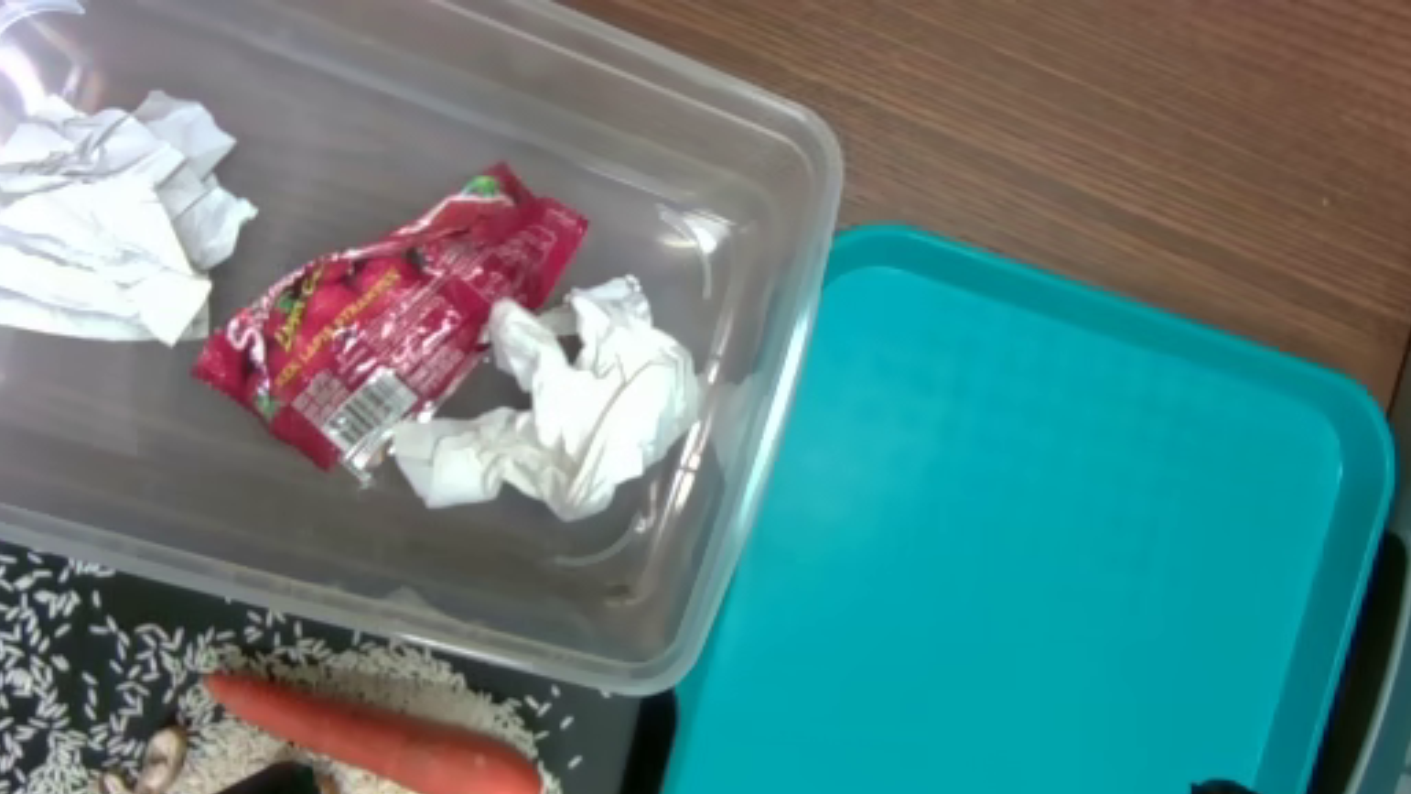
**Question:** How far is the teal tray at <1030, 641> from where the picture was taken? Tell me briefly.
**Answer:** 15.8 inches.

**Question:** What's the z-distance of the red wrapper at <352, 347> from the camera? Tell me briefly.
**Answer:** I'd say 12.7 inches.

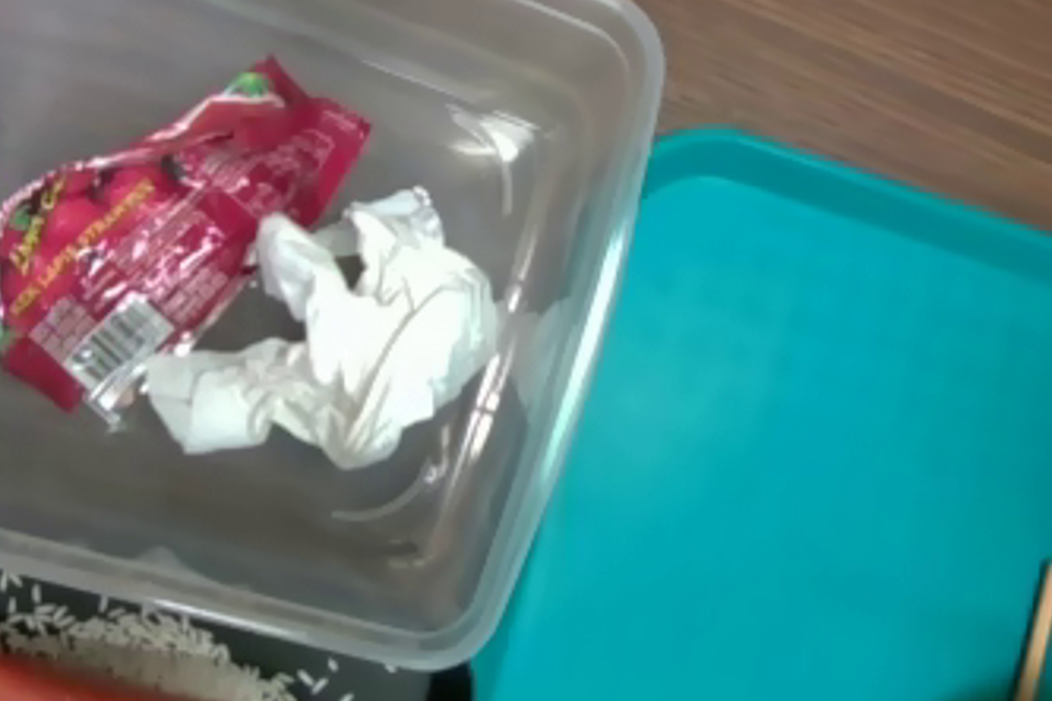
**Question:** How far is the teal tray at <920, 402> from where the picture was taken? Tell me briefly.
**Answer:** 15.7 inches.

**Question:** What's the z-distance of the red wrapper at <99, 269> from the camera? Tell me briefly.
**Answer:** I'd say 12.7 inches.

